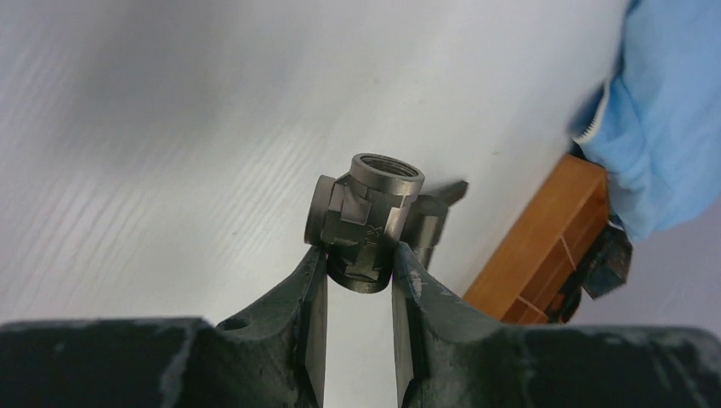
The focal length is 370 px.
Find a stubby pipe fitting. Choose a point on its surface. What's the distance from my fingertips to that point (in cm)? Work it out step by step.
Where the fingertips would meet: pixel (361, 251), depth ≈ 14.9 cm
Stubby pipe fitting: pixel (361, 203), depth ≈ 12.5 cm
Ahead = object depth - fingertip depth = 12.5 - 14.9 = -2.4 cm
Right of the fingertips ≈ 0.0 cm
Down from the fingertips ≈ -1.9 cm
Total distance = √(ahead² + right² + down²) = √((-2.4)² + 0.0² + (-1.9)²) = 3.1 cm
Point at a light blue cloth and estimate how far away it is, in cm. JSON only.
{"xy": [652, 139], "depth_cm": 40.0}
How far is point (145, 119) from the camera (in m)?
0.137
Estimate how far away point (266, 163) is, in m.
0.180
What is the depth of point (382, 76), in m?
0.202
